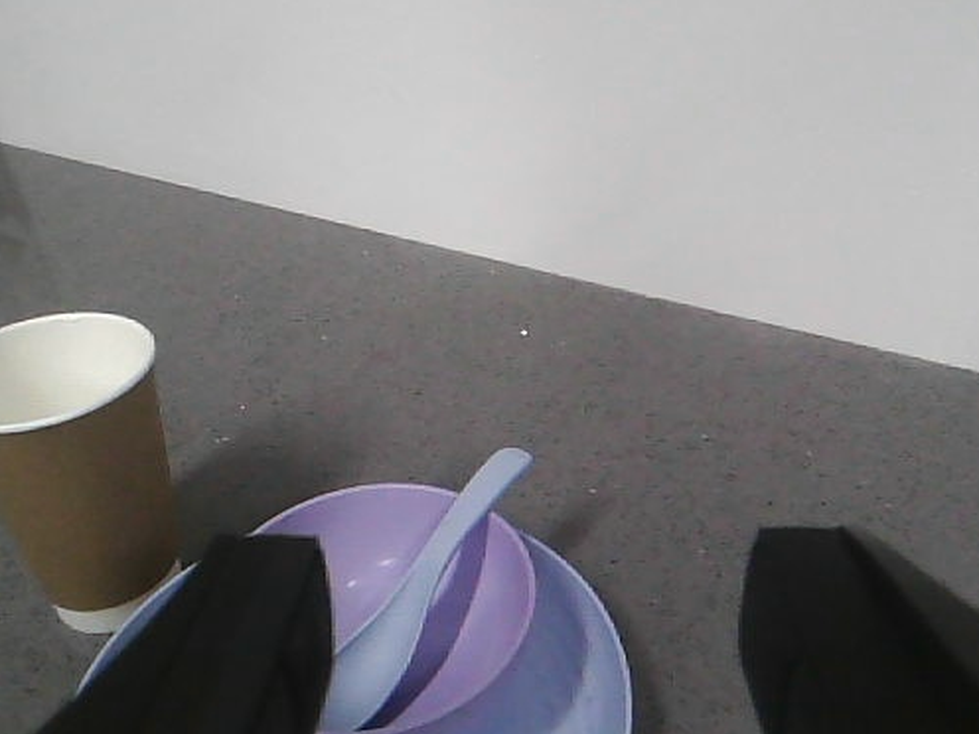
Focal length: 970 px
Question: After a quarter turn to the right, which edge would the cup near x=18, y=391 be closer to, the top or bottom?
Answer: top

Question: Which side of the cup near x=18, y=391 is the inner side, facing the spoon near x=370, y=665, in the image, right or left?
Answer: right

